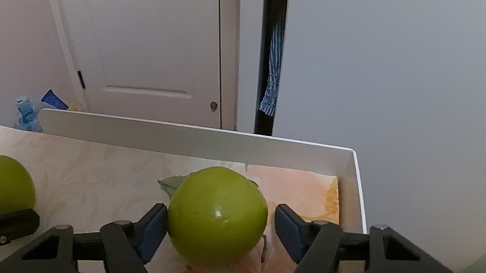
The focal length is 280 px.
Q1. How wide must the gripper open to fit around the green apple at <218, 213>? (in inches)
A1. around 1.8 inches

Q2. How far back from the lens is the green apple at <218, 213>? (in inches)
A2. around 4.6 inches

